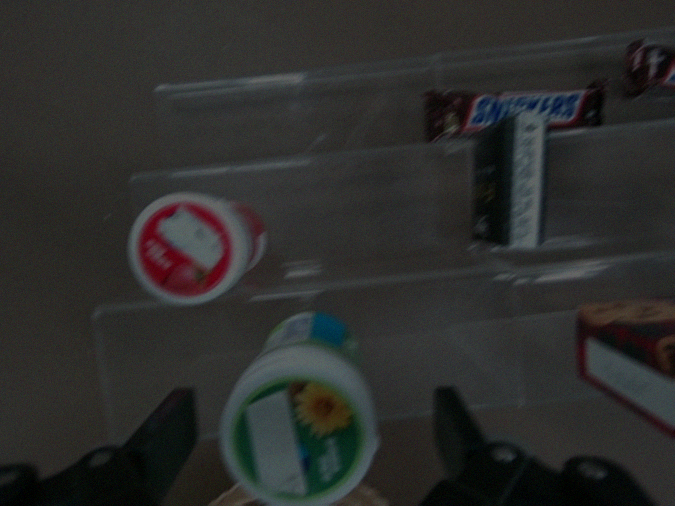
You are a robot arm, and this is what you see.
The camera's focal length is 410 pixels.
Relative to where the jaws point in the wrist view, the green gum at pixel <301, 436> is 0.6 cm down.
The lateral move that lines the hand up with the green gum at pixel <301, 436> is 0.4 cm to the left.
